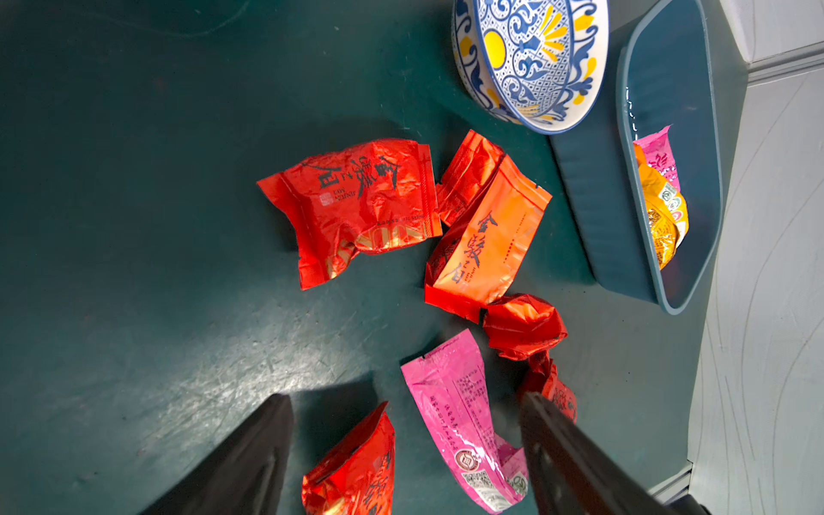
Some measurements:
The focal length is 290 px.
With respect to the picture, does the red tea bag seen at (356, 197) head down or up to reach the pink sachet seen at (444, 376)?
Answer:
Down.
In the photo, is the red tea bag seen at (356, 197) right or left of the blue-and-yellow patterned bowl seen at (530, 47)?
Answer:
Left.
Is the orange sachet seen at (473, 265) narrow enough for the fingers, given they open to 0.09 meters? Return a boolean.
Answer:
True
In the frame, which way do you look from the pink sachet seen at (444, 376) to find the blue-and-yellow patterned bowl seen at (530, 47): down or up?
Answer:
Up.
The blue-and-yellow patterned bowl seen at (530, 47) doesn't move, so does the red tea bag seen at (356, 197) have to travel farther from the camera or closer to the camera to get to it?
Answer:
Farther.
